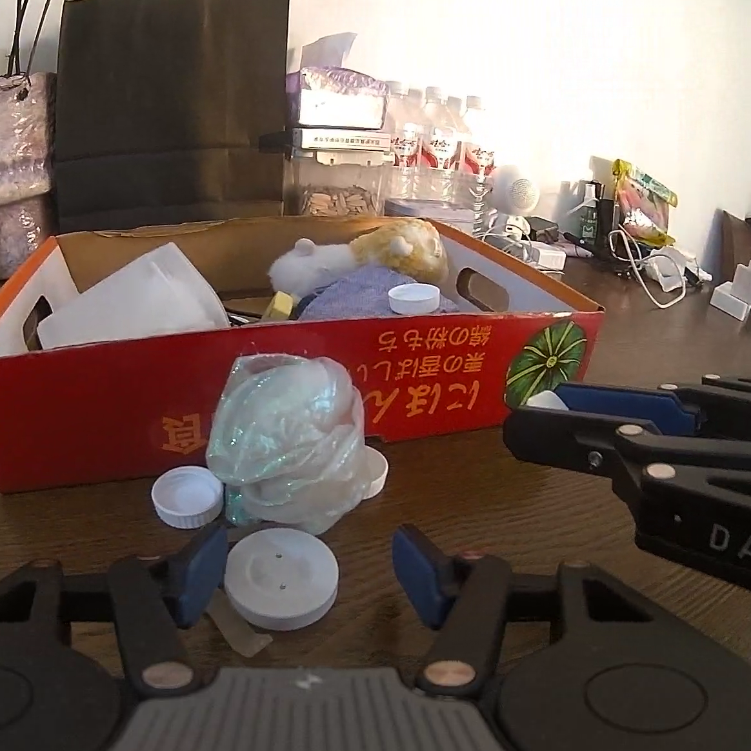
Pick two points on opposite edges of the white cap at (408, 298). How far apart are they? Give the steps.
Physical size ~ 3.1 cm
Opposite edges: (388, 300), (442, 297)
Apparent size = sqrt((442 - 388)**2 + (300 - 297)**2) = 54 px
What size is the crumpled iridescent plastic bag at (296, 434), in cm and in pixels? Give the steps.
Physical size ~ 6.2 cm
Opposite edges: (284, 526), (307, 358)
Apparent size = sqrt((307 - 284)**2 + (526 - 358)**2) = 170 px
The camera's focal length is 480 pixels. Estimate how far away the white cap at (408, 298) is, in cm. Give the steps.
Distance = focal length * physical size / apparent size = 480 * 3.1 / 54 = 27.6 cm
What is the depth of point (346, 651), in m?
0.145
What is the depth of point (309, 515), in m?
0.169
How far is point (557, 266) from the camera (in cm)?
57.1
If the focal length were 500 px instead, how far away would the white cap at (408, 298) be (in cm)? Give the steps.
Distance = focal length * physical size / apparent size = 500 * 3.1 / 54 = 28.7 cm
